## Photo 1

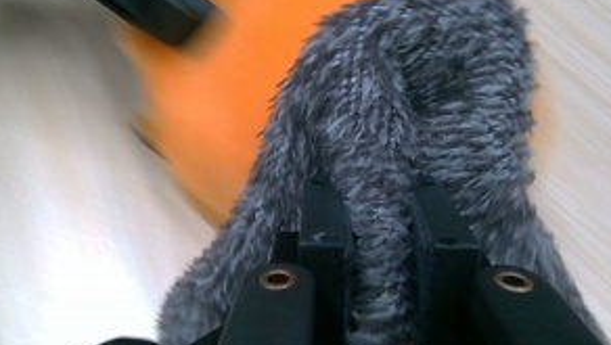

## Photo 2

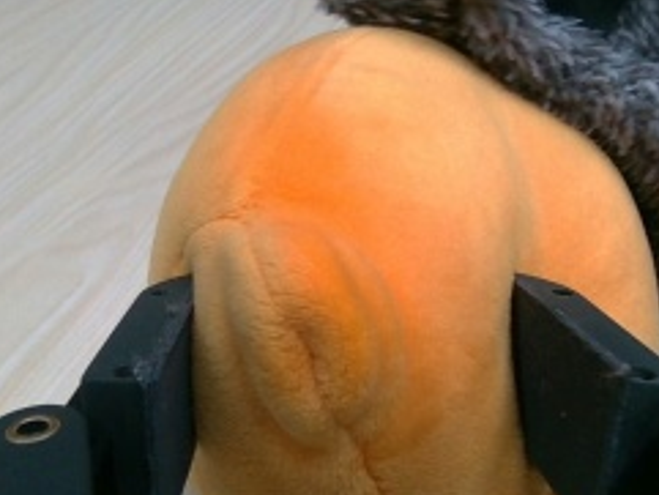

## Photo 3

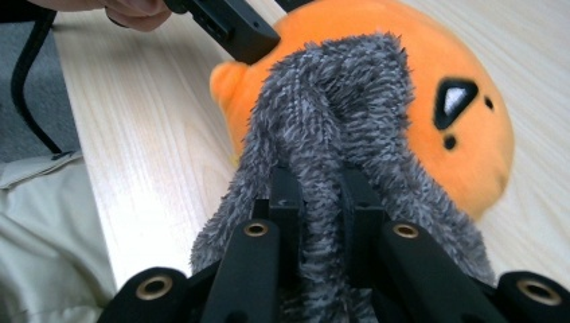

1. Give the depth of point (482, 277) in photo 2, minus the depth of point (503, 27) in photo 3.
-8.5 inches
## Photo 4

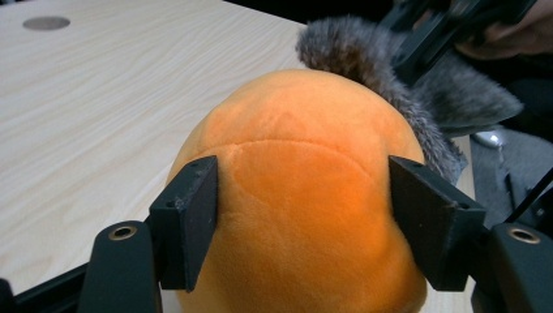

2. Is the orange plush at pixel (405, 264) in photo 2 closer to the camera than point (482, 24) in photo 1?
Yes
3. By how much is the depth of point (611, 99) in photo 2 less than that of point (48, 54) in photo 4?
7.3 inches
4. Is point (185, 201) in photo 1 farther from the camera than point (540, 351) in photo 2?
Yes
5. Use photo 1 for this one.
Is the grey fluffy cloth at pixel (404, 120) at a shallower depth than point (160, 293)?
Yes
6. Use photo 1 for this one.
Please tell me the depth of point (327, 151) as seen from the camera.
3.8 inches
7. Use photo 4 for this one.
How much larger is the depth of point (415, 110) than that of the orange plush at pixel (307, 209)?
2.3 inches
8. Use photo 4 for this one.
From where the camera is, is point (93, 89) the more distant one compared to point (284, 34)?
No
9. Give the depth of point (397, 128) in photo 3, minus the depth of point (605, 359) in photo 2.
1.1 inches
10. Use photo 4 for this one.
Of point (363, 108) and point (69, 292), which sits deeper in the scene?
Point (363, 108)
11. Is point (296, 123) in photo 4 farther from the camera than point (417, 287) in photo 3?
Yes
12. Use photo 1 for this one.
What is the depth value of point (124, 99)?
8.7 inches
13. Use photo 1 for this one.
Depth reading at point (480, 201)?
3.7 inches
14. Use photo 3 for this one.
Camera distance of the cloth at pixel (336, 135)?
3.8 inches
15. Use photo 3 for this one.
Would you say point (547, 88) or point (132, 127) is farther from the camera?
Point (547, 88)
